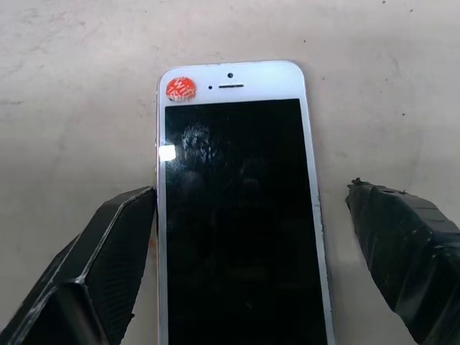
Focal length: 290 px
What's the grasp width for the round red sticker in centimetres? 1.1 centimeters
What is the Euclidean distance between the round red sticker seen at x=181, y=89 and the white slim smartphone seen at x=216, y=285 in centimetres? 7.0 centimeters
